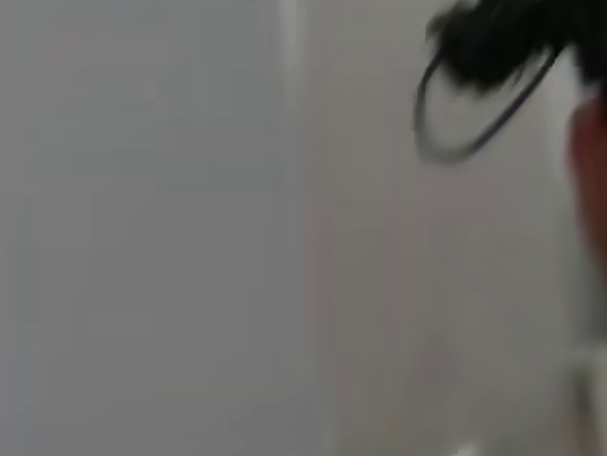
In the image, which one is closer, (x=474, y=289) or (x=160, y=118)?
(x=160, y=118)

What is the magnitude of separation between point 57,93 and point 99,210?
8.8 centimetres

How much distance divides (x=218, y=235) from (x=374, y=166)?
0.873m

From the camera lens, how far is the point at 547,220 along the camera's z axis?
1.732 m

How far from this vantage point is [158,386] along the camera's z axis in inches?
30.71

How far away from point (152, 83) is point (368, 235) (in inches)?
33.11

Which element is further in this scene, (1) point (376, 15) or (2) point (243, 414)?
(1) point (376, 15)

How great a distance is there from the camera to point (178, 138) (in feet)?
2.657

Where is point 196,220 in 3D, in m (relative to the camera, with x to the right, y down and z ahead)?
(-0.069, -0.005, 0.798)

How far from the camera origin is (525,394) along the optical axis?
5.277 ft

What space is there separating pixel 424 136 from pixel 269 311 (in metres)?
0.907

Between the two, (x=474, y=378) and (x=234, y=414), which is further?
(x=474, y=378)

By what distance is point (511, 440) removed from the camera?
5.202 feet

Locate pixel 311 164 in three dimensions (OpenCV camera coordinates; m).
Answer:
(0.005, -0.041, 0.811)

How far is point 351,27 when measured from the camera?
169.0 cm

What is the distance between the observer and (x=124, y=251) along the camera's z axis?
79.9 cm

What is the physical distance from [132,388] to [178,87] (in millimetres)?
202

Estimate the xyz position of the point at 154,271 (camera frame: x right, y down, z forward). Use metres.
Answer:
(-0.097, 0.028, 0.794)

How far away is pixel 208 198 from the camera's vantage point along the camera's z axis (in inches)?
31.50

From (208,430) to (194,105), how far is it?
0.214 m

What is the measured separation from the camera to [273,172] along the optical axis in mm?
800
